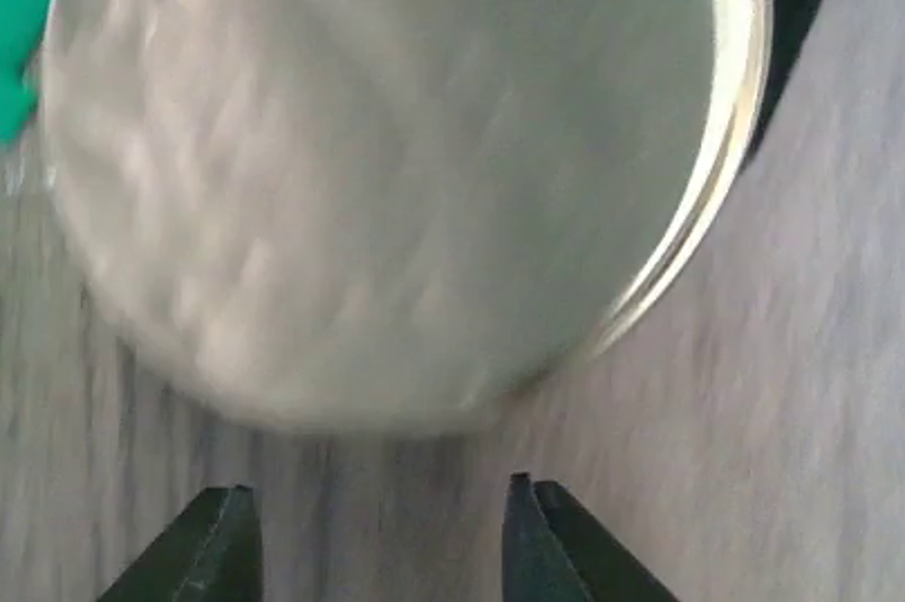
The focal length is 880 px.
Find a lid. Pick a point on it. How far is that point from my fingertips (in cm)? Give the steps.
Where the fingertips would meet: at (384, 537), depth ≈ 9.5 cm
Lid: at (393, 54), depth ≈ 9.1 cm
Forward = object depth - fingertip depth = 9.1 - 9.5 = -0.4 cm
Right of the fingertips ≈ 0.1 cm
Down from the fingertips ≈ -5.2 cm
Total distance = √(forward² + right² + down²) = √((-0.4)² + 0.1² + (-5.2)²) = 5.2 cm
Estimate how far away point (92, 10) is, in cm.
10.6
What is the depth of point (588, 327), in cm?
8.4
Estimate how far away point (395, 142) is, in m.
0.091
